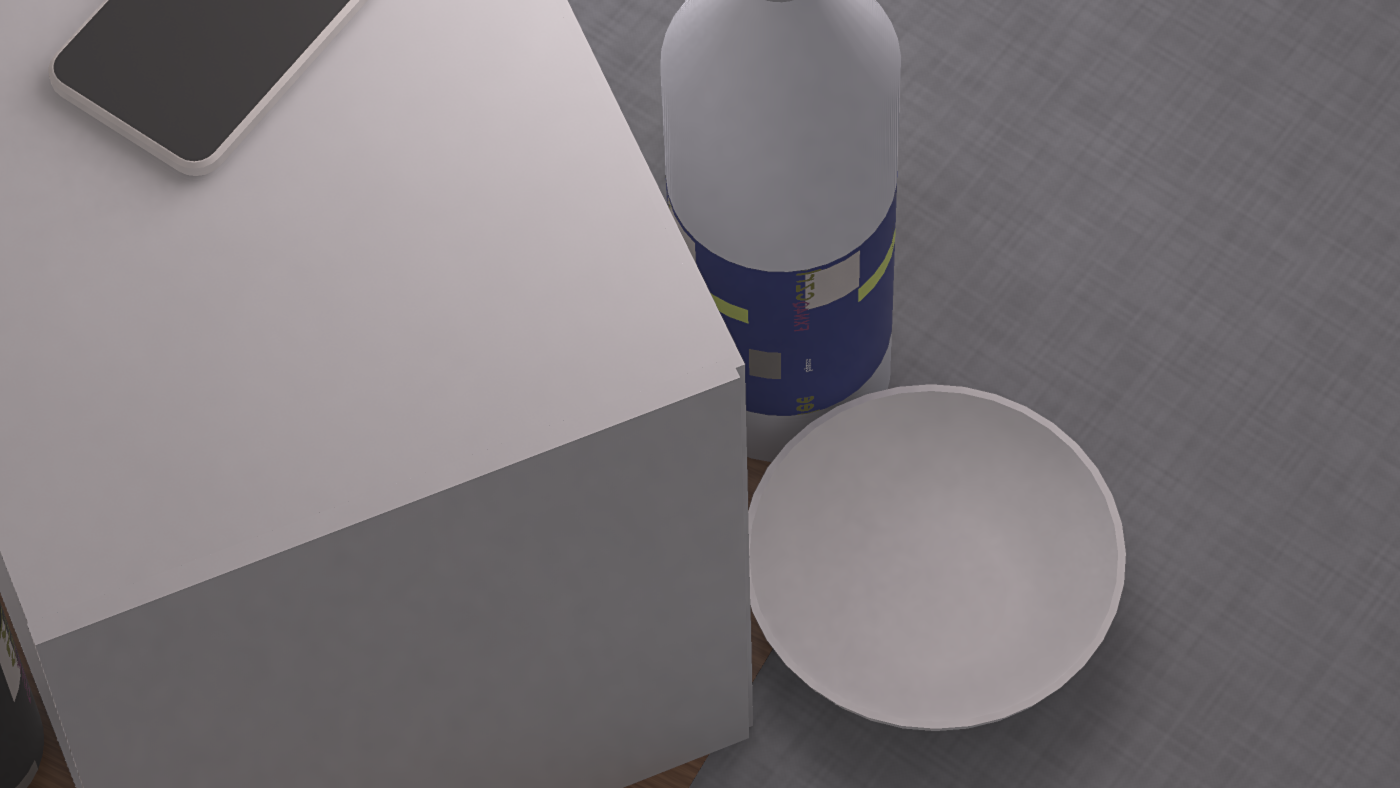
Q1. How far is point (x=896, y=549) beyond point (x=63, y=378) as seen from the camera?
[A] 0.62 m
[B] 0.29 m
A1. [B] 0.29 m

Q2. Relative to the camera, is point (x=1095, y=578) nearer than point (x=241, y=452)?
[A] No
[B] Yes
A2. [A] No

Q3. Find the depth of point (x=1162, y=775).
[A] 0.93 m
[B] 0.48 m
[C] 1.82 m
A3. [C] 1.82 m

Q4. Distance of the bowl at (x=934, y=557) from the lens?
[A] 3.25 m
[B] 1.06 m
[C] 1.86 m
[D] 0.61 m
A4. [C] 1.86 m

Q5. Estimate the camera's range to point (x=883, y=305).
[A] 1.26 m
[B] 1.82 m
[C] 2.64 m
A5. [B] 1.82 m

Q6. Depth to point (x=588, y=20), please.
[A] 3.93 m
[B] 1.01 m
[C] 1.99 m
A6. [C] 1.99 m

